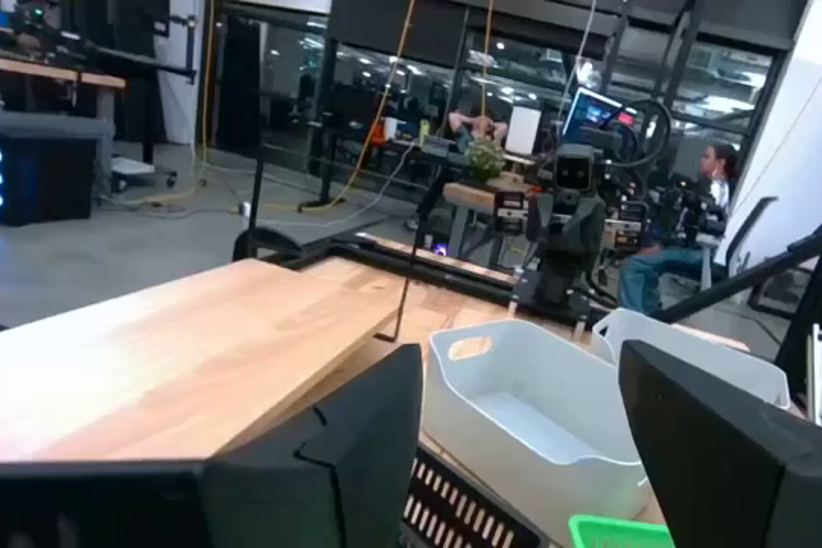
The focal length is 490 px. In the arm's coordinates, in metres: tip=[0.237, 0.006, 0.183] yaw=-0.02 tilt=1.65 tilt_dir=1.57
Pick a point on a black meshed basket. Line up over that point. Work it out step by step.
Black meshed basket: at (455, 518)
Where the gripper would land: below the picture
Offset right in the picture ≈ 0.022 m
Offset up in the picture ≈ 0.148 m
Picture right, in the arm's axes = (cos(yaw), sin(yaw)) = (cos(-0.02), sin(-0.02)) = (1.000, -0.020)
Picture up, in the arm's axes = (-sin(yaw), cos(yaw)) = (0.020, 1.000)
Move = offset right · picture right + offset up · picture up = 0.022 · (1.000, -0.020) + 0.148 · (0.020, 1.000) = (0.025, 0.148) m
Target = tip + move = (0.237, 0.006) + (0.025, 0.148) = (0.262, 0.154) m
Length of the move = √(0.025² + 0.148²) = 0.150 m
Lined up to begin with (within 0.02 m)? 0.150 ≥ 0.02, so no
